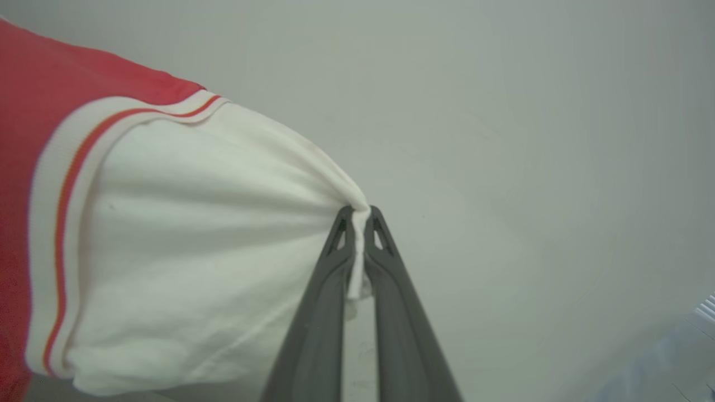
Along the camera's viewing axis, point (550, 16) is 31.6 cm out.
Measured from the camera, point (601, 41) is 31.4 cm away.
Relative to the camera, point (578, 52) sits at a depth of 32.0 cm.
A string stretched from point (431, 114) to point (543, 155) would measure 15.5 cm.
